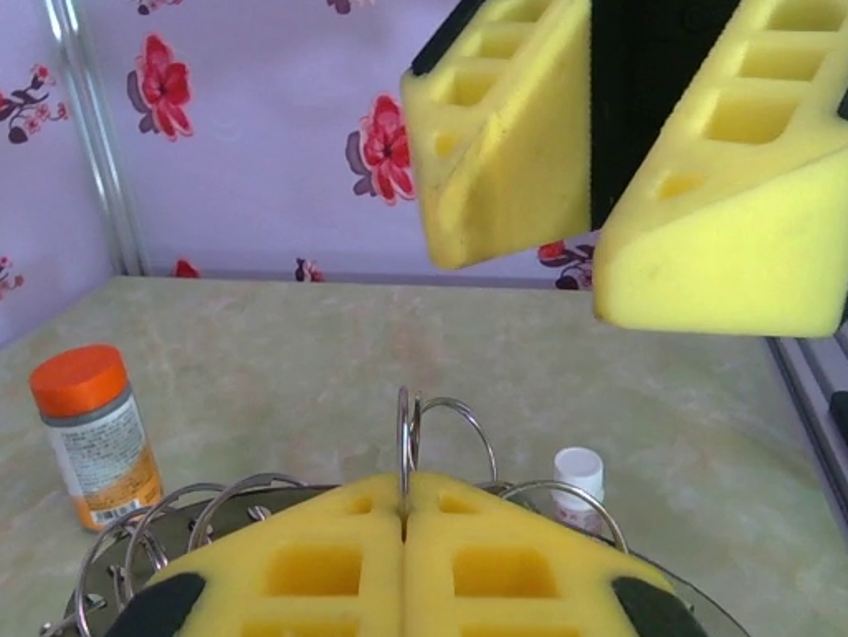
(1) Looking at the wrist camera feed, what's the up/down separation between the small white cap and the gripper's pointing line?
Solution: 7.6 inches down
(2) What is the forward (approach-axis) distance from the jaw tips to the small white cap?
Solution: approximately 7.3 inches
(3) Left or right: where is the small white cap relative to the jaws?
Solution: right
